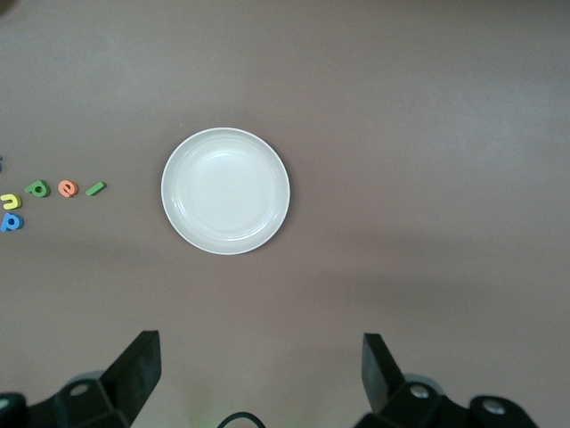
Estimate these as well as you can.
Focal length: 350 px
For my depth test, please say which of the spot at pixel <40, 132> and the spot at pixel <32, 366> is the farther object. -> the spot at pixel <32, 366>
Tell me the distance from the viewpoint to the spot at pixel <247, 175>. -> ~21.6 in
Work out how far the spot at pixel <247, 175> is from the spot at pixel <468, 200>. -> ~14.4 in
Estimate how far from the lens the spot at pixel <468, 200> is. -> ~22.3 in
